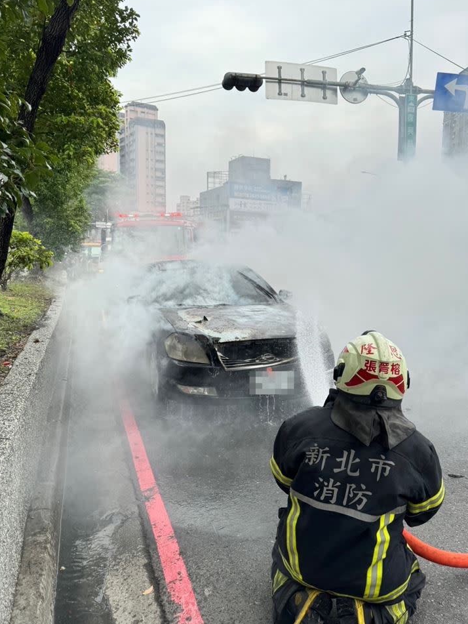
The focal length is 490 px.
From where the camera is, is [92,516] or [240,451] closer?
[92,516]

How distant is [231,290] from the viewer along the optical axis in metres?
6.14

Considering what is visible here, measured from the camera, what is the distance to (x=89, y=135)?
8217 millimetres

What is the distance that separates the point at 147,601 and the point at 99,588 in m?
0.31

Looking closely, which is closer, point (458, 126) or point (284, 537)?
point (284, 537)

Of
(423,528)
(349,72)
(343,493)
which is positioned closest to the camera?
(343,493)

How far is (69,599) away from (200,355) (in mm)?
2154

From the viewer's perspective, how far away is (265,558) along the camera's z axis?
2.81m

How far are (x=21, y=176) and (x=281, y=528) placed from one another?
83.0 inches

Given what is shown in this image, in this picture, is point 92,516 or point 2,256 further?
point 2,256

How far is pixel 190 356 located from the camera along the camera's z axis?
435 centimetres

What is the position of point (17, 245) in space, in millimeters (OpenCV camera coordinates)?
(-3550, -1097, 8042)

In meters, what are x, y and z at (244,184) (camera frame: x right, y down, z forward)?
(1.48, -17.23, 65.29)

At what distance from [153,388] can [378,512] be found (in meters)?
3.33

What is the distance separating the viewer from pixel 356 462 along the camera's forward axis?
1.94 m

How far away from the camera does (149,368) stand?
17.6ft

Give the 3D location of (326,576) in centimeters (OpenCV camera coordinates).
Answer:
(38, 108, 199)

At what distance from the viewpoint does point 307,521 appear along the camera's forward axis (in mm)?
2027

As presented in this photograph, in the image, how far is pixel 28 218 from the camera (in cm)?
1530

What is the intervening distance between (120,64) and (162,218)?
6.47 metres

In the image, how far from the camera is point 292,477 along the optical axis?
2230 millimetres

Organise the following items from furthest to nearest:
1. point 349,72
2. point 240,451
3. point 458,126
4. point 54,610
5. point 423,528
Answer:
point 458,126
point 349,72
point 240,451
point 423,528
point 54,610

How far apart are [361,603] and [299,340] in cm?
278
